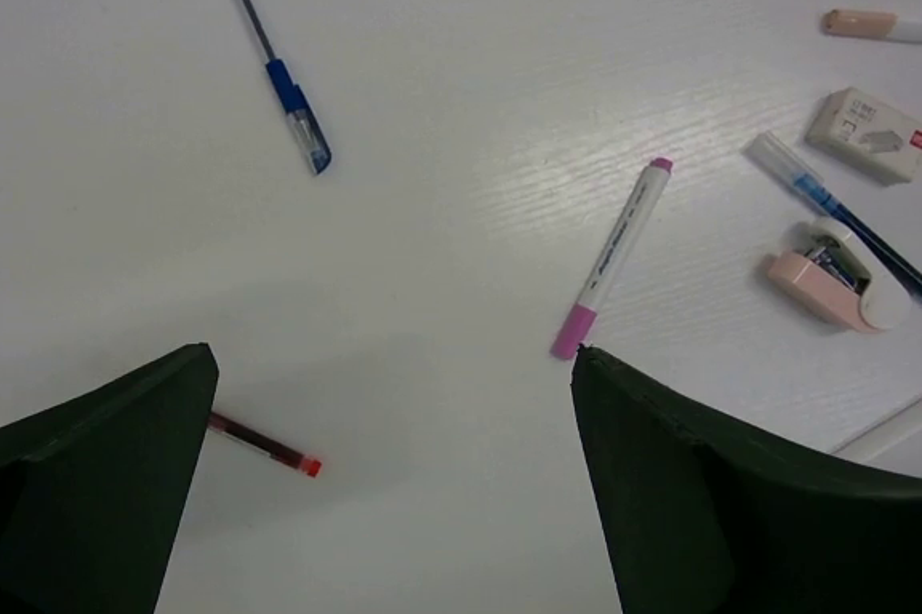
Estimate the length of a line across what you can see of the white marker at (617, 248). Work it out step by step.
Physical size ≈ 12.4 cm
Edges: (561, 359), (664, 158)
Apparent size = √((664 - 561)² + (359 - 158)²) = 226 px
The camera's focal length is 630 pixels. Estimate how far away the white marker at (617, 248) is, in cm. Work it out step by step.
Depth = focal length × physical size / apparent size = 630 × 12.4 / 226 = 34.6 cm
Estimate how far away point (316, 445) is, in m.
0.36
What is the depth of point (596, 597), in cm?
36.1
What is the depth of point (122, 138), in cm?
35.0
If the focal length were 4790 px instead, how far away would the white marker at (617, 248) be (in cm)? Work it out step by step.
Depth = focal length × physical size / apparent size = 4790 × 12.4 / 226 = 262.8 cm
